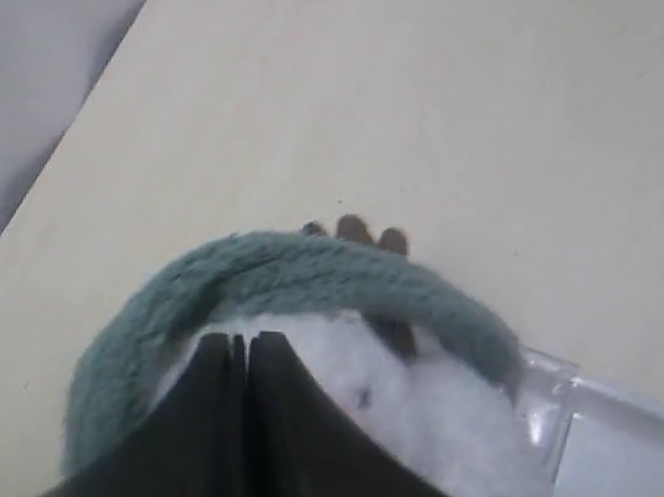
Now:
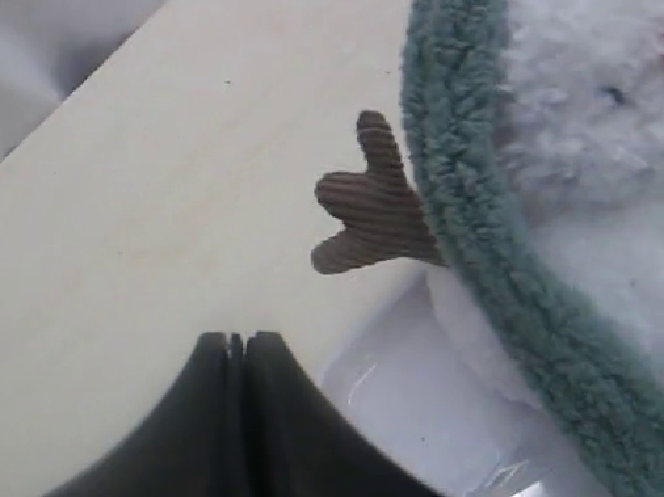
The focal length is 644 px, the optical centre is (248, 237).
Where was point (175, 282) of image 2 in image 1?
out of view
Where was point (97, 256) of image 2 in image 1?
out of view
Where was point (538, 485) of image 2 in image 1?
out of view
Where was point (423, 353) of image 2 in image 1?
out of view
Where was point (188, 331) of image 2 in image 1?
out of view
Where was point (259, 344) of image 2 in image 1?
on the gripper
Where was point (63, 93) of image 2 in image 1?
out of view
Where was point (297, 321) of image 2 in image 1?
out of view
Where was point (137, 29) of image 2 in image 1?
out of view
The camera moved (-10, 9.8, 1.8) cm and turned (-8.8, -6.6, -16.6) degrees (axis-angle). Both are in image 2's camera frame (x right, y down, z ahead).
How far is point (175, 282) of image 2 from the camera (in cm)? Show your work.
In image 1: out of view, so can't triangulate
Depth by eye ≈ 39.1 cm
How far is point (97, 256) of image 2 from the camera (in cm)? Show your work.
In image 1: out of view, so can't triangulate
Depth by eye ≈ 42.2 cm
